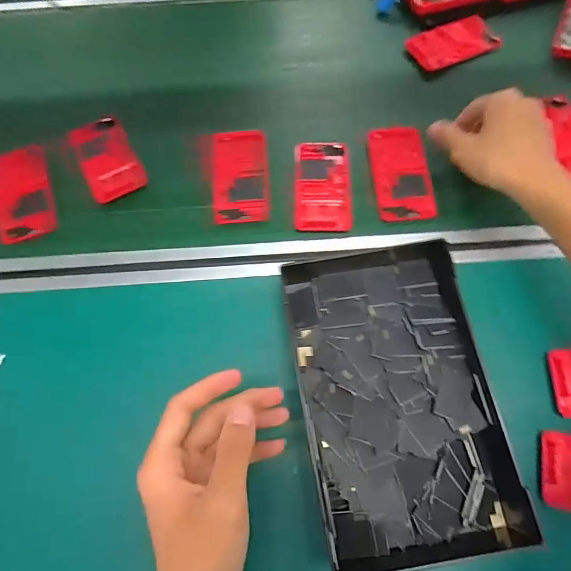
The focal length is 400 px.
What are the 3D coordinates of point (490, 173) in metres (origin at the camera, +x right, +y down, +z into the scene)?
(0.196, -0.107, 0.386)

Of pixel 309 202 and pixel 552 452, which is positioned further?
pixel 309 202

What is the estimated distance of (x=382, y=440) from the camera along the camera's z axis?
338 millimetres

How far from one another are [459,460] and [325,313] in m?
0.169

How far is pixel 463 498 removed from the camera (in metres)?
0.333

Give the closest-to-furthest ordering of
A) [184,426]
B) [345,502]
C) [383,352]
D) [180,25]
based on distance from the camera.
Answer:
[184,426] < [345,502] < [383,352] < [180,25]

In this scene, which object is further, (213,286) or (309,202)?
(213,286)

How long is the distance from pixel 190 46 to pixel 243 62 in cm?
9.5

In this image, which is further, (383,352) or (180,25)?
(180,25)

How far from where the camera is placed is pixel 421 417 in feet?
1.129

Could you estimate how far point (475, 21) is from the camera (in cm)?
55.3

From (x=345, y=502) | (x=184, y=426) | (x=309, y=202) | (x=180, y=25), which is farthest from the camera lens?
(x=180, y=25)

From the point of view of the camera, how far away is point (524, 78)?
0.531 m

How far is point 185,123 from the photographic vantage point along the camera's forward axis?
0.763 m

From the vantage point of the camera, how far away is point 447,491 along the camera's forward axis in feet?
1.094

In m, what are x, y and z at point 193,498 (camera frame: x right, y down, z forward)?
(-0.055, 0.129, 0.243)

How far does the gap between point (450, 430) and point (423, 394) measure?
0.036 meters

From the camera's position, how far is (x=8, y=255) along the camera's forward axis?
495mm

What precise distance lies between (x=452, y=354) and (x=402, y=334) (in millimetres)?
47

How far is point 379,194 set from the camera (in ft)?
1.520

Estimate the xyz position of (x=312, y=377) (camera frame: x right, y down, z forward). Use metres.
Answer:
(0.024, 0.083, 0.364)

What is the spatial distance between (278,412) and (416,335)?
5.91 inches

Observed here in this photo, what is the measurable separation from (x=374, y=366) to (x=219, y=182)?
271mm
